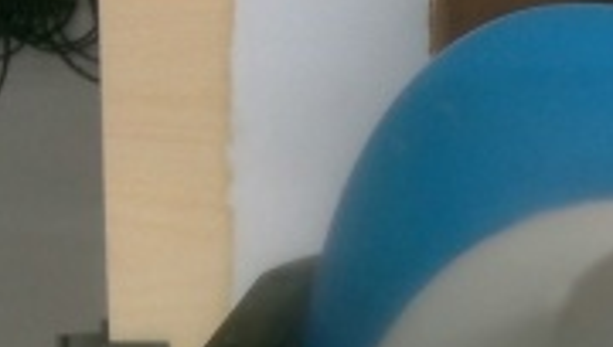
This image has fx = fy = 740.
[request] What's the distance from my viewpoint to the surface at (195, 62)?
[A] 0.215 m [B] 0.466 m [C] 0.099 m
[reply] [B] 0.466 m
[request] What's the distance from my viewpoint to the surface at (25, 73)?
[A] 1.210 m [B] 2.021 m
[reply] [A] 1.210 m
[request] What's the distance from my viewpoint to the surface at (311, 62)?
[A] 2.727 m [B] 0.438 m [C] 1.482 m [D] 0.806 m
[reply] [B] 0.438 m
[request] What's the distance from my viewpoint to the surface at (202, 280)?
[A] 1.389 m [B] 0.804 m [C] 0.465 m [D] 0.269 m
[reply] [C] 0.465 m
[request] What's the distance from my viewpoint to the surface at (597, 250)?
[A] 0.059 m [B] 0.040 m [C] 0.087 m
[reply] [A] 0.059 m
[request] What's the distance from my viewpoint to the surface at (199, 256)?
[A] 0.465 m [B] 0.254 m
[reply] [A] 0.465 m
